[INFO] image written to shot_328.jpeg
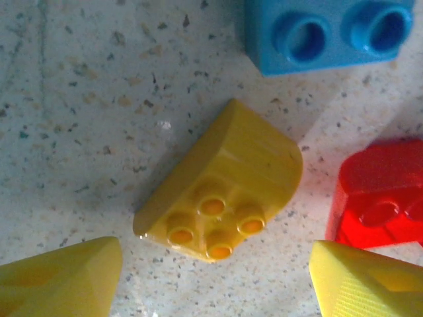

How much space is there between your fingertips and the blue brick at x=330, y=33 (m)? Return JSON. {"value_m": 0.076}
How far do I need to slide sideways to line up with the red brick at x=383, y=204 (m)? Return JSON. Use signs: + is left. {"left_m": -0.055}
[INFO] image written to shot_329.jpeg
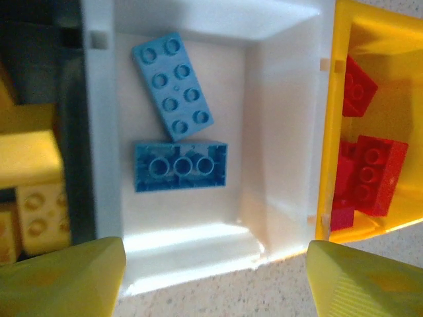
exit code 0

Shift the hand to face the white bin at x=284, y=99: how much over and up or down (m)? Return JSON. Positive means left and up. {"left_m": -0.043, "up_m": 0.032}
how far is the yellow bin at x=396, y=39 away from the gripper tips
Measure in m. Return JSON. {"value_m": 0.191}
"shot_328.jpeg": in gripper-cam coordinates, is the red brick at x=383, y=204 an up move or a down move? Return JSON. {"value": "up"}
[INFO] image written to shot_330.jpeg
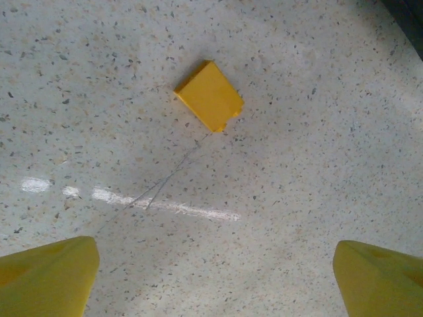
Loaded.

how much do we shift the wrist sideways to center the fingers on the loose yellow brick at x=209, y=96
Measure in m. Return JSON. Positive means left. {"left_m": 0.004}
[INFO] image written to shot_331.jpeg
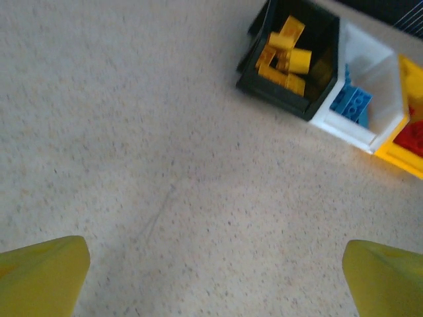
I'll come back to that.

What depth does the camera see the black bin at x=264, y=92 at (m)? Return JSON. {"value_m": 0.349}
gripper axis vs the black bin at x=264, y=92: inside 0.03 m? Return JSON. {"value": false}
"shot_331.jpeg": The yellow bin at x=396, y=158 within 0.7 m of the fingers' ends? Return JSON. {"value": true}
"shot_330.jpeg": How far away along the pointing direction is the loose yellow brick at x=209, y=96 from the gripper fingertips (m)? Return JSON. {"value_m": 0.104}
